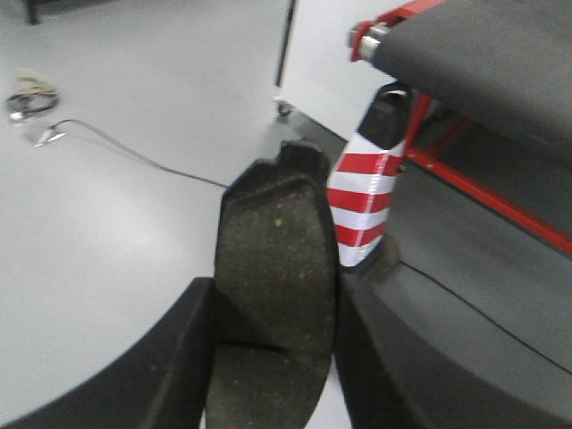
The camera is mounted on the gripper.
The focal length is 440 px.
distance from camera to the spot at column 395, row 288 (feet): 5
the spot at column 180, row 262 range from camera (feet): 5
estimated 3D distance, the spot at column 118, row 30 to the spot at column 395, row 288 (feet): 6
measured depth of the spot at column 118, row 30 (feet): 8
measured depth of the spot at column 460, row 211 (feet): 6
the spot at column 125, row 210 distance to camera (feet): 5
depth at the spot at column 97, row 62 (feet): 7
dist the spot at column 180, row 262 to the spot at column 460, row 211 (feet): 4
